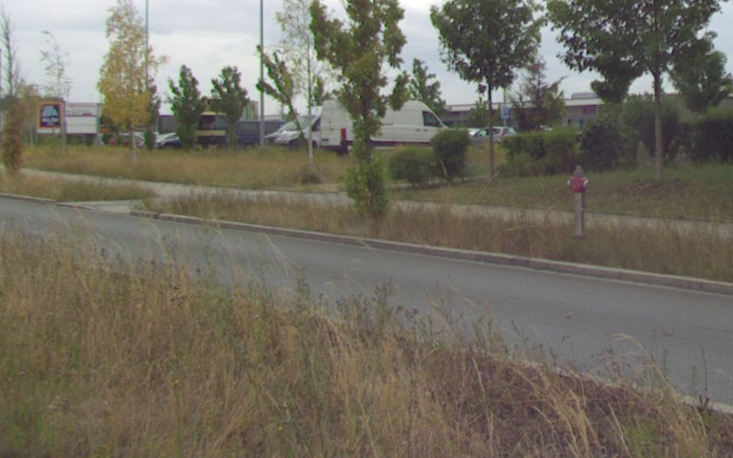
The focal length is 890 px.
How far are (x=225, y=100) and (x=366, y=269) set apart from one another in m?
35.9

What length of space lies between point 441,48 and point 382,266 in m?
12.3

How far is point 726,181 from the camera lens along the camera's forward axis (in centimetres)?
1836

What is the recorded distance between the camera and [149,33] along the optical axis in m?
39.6

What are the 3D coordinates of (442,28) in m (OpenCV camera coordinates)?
(1.91, -4.96, 22.42)

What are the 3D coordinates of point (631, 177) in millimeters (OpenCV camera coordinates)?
(6753, -1232, 22091)

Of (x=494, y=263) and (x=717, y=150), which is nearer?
(x=494, y=263)

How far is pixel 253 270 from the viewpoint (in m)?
10.9

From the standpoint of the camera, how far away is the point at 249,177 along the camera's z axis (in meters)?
32.2

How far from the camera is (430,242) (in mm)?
13101

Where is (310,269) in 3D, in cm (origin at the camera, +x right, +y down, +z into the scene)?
(-64, 46, 1117)

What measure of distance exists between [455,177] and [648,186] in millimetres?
6864

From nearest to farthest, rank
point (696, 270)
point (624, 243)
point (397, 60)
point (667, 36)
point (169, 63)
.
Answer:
1. point (696, 270)
2. point (624, 243)
3. point (397, 60)
4. point (667, 36)
5. point (169, 63)

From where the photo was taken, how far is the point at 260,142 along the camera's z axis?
144 ft

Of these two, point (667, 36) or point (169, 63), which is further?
point (169, 63)

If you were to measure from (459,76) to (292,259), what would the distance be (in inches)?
475

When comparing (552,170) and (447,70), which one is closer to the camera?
(447,70)

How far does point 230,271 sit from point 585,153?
16249 millimetres

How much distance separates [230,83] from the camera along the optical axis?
46.0m

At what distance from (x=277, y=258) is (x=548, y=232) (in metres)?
3.68

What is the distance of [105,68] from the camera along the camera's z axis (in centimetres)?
3980

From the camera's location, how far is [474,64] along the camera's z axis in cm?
2209

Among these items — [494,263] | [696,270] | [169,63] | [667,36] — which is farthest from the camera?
[169,63]
